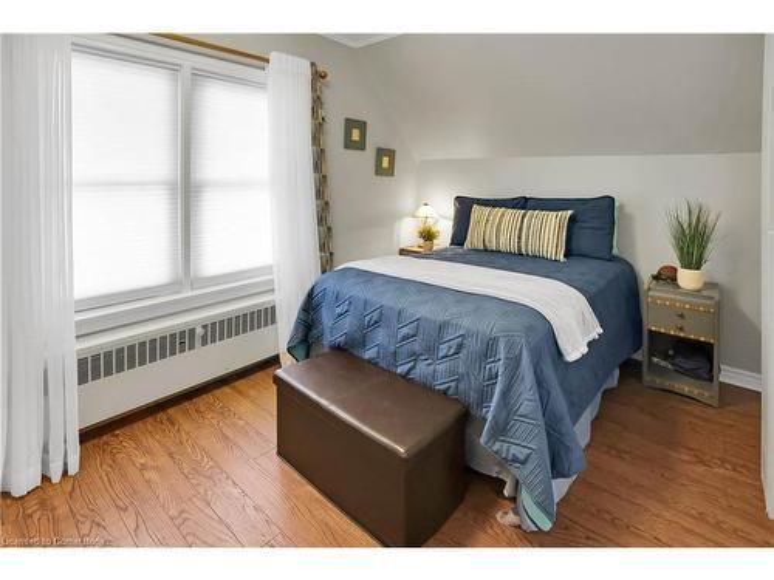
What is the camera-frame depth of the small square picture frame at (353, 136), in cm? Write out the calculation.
Edge pixels: (355, 118), (355, 150)
Actual size across the line of sight ~ 24.7 cm
Size in the image = 150 - 118 = 32 px
Focal length ~ 440 px
Distance = focal length * actual size / size in the image = 440 * 24.7 / 32 = 339.6 cm
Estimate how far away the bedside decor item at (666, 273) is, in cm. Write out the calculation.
Edge pixels: (653, 275), (676, 275)
Actual size across the line of sight ~ 14.4 cm
Size in the image = 676 - 653 = 23 px
Distance = focal length * actual size / size in the image = 440 * 14.4 / 23 = 275.5 cm
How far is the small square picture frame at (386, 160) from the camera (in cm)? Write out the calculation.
Edge pixels: (385, 147), (385, 177)
Actual size across the line of sight ~ 24.8 cm
Size in the image = 177 - 147 = 30 px
Distance = focal length * actual size / size in the image = 440 * 24.8 / 30 = 363.7 cm
